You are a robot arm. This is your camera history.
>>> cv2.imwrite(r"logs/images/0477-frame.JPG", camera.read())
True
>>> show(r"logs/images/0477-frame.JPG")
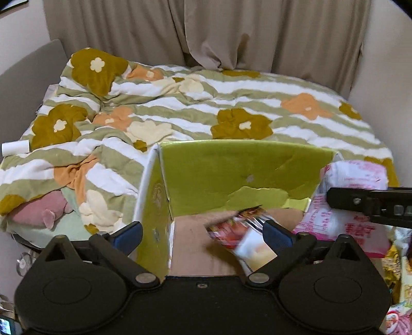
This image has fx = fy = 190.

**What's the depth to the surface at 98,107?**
0.758 meters.

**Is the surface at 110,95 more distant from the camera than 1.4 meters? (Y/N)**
N.

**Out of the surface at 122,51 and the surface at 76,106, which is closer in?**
The surface at 76,106.

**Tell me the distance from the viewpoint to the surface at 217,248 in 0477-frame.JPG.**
0.255 meters.

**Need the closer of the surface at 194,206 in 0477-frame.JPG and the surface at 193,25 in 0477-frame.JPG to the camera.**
The surface at 194,206 in 0477-frame.JPG.

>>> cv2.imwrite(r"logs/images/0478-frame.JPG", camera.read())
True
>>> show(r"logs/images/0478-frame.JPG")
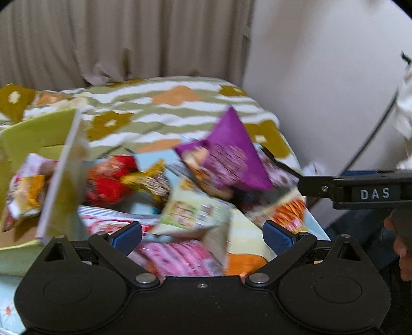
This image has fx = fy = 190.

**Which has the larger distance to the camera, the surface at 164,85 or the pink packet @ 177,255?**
The surface at 164,85.

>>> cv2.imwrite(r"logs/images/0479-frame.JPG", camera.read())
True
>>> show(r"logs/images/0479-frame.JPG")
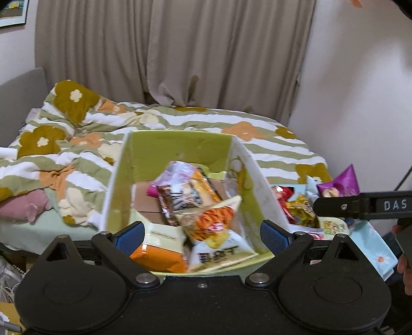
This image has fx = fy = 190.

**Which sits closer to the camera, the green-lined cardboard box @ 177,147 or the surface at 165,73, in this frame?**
The green-lined cardboard box @ 177,147.

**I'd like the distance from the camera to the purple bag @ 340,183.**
0.375 meters.

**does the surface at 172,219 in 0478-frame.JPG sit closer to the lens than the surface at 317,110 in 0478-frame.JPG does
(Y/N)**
Y.

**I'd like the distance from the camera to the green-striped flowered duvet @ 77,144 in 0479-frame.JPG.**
0.785 meters.

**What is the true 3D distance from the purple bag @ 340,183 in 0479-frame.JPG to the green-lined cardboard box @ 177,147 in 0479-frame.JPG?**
0.397 meters.

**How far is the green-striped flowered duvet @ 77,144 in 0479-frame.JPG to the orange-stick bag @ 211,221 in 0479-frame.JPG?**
0.835 meters.

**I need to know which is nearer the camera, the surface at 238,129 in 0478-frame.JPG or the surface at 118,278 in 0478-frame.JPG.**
The surface at 118,278 in 0478-frame.JPG.

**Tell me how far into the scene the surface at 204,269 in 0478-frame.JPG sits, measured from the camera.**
0.211 meters.

